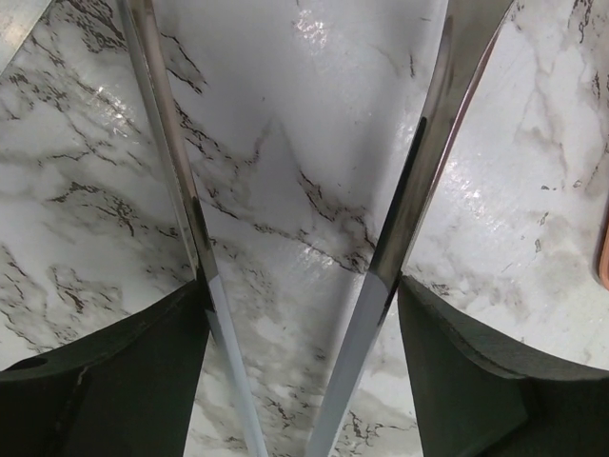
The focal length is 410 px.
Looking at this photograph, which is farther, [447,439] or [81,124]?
[81,124]

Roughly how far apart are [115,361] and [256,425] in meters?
0.129

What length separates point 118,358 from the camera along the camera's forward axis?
80mm

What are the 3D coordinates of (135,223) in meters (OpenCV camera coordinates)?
(-0.056, -0.002, 0.140)

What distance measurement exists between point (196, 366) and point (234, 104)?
81mm

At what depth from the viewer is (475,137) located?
14.0 centimetres

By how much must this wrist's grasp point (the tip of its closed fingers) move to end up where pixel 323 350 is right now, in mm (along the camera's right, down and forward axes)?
(8, 32, 26)

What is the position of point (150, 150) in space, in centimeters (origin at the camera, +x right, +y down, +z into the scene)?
(-4.7, -2.4, 12.9)

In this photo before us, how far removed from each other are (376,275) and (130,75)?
0.106 meters

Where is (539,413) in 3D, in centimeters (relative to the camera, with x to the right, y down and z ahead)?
(3.1, 2.4, 5.2)

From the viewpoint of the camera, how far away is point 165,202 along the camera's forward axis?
0.137 metres

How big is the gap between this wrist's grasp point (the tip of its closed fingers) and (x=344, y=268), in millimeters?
19

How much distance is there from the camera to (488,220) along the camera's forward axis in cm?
15.6

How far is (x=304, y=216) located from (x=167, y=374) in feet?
0.221

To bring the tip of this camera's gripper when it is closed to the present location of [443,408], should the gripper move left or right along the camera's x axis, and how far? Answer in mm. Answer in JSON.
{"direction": "right", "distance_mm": 32}

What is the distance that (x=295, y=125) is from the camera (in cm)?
13.1

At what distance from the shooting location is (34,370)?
6.9 cm

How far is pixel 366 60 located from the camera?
12.5 cm

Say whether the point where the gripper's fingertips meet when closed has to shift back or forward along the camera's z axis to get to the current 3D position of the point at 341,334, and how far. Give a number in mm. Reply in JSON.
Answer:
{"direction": "forward", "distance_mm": 23}

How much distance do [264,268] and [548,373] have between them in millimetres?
106

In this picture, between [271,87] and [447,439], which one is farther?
[271,87]

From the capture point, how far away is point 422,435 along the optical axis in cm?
11.3

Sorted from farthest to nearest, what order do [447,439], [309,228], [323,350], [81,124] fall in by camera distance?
[323,350] → [309,228] → [81,124] → [447,439]

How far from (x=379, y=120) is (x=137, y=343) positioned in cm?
9.6

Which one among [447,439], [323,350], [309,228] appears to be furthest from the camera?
[323,350]

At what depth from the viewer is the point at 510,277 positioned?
6.72 inches
